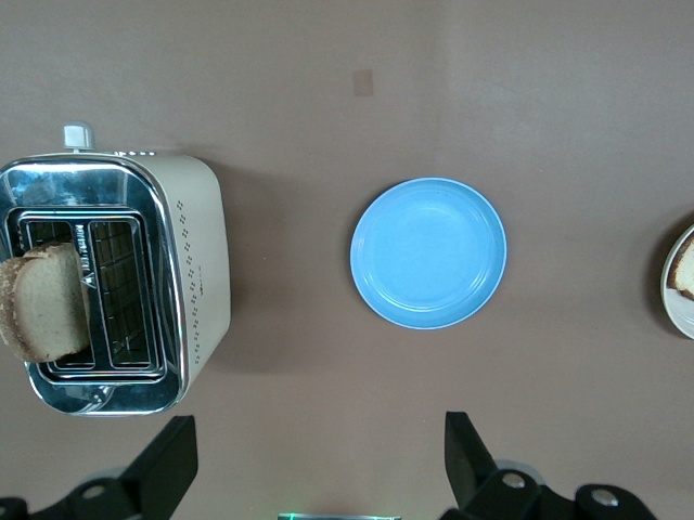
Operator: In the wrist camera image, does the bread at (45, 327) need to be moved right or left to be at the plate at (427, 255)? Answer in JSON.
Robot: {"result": "right"}
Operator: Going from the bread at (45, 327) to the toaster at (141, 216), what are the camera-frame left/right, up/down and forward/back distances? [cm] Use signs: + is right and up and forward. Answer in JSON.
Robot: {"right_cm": 8.3, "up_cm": 9.5, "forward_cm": 0.1}
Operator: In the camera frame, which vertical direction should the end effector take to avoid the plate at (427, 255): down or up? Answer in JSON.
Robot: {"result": "down"}
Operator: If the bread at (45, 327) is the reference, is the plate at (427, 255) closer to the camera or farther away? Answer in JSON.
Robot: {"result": "farther"}
